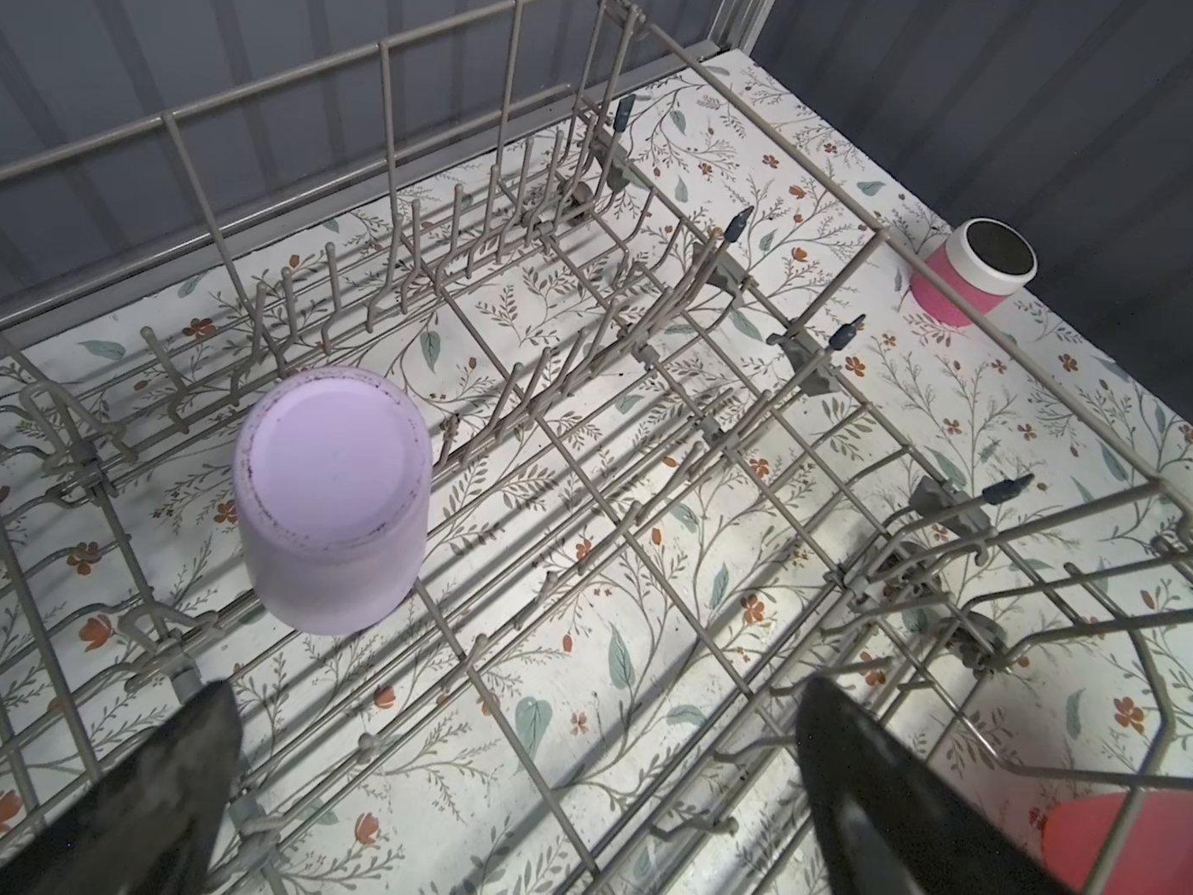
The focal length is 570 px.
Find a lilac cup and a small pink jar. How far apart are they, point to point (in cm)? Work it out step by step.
Lilac cup: at (331, 462), depth ≈ 17.8 cm
Small pink jar: at (986, 264), depth ≈ 44.5 cm
Difference in the image plane ≈ 43.5 cm
Depth difference = 44.5 - 17.8 = 26.7 cm
Total distance = √(difference in the image plane² + depth difference²) = √(43.5² + 26.7²) = 51.0 cm
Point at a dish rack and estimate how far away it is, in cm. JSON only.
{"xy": [462, 239], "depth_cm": 45.9}
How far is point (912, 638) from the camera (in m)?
0.357
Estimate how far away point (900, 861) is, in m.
0.069
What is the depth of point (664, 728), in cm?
31.5
